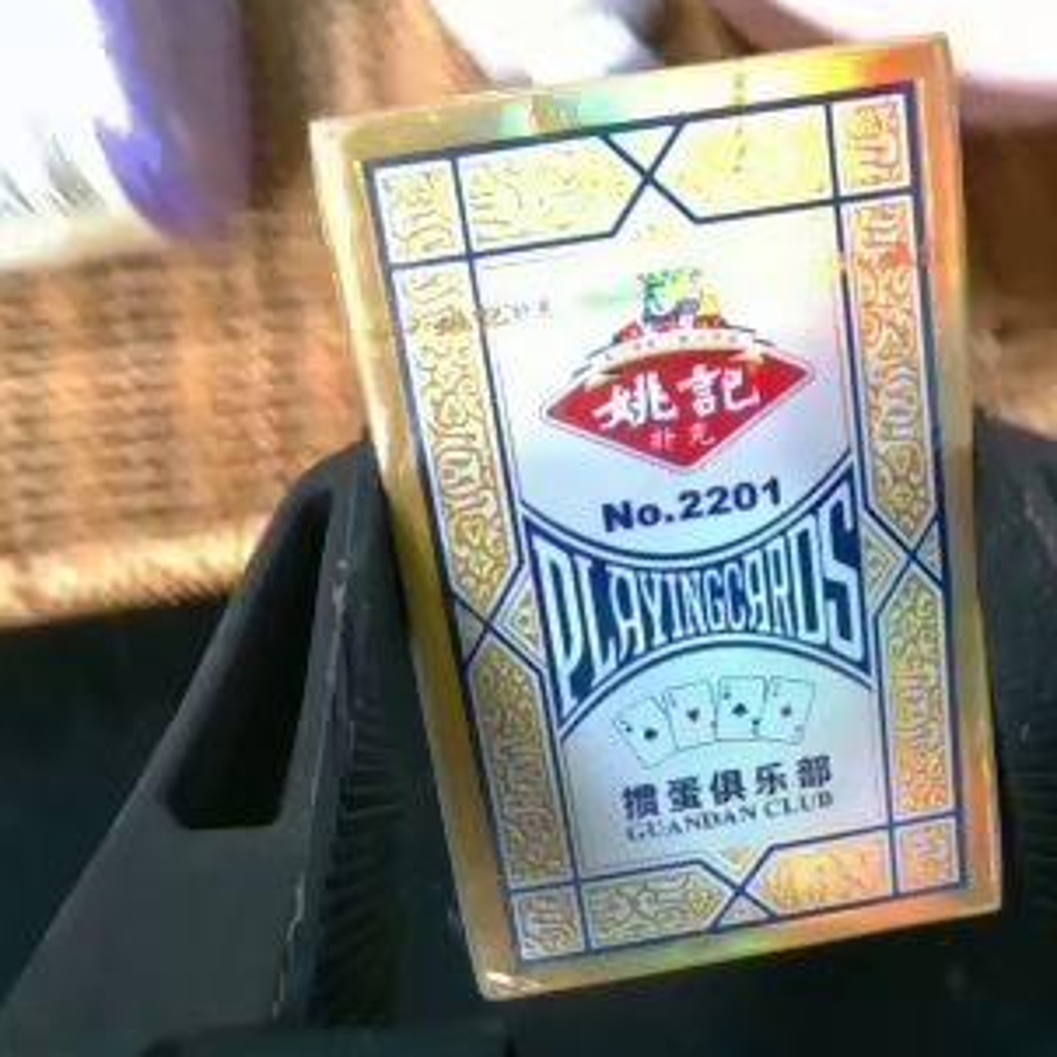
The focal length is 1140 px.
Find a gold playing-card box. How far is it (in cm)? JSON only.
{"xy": [652, 267], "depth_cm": 10.3}
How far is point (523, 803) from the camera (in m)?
0.114
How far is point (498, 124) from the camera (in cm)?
9.9
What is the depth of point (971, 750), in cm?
11.7
